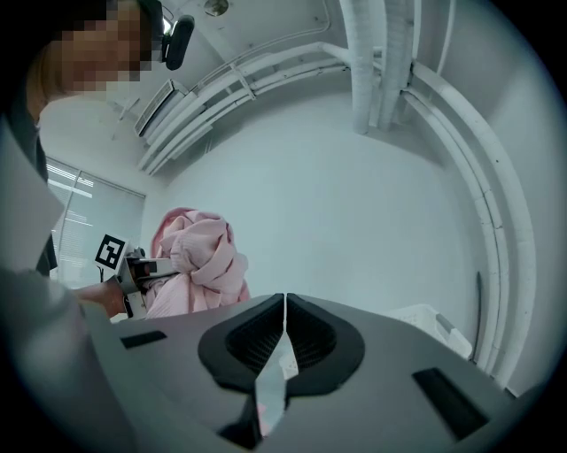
**Question:** Report the point-to-point distance between the pink laundry near [199, 257] and the surface at [232, 220]. Measure in centimetres. Round it.
**Answer:** Close to 90 centimeters.

**Question:** Looking at this photo, what's the depth of the pink laundry near [199, 257]? Measure in centimetres. Round it.
**Answer:** Estimated at 19 centimeters.

**Question:** How much greater is the camera distance to the surface at [232, 220] than to the surface at [345, 155]? Measure in centimetres. Round it.
**Answer:** 21 centimeters.

**Question:** Find the distance between the surface at [380, 309] and the camera. Measure in centimetres. Round it.
**Answer:** Roughly 57 centimeters.

**Question:** Between the surface at [341, 281] and the surface at [183, 129], how much farther out is the latter? Measure in centimetres. Round it.
**Answer:** About 46 centimeters.

**Question:** Of the two, the surface at [228, 134] and the surface at [165, 203], which one is farther back?
**Answer:** The surface at [165, 203] is farther.

